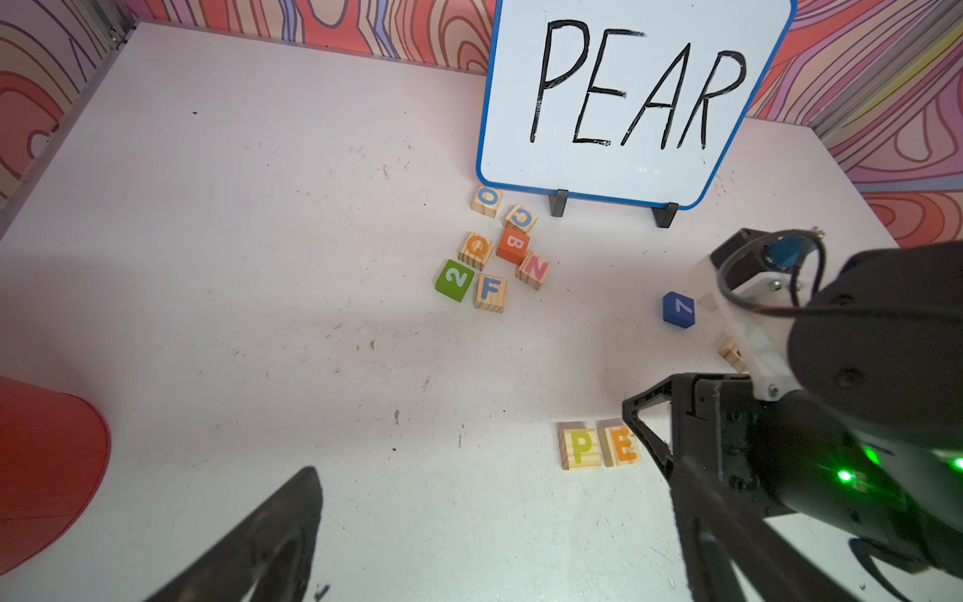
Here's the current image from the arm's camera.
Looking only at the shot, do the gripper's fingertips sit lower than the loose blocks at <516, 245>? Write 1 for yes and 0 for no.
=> 1
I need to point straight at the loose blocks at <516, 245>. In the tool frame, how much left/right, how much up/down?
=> 3.6cm to the right, 3.3cm down
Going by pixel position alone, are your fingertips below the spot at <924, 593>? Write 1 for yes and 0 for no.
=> 0
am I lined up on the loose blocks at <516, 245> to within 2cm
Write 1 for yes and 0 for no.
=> 0
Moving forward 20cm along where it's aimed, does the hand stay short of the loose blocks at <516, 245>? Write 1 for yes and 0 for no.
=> 1
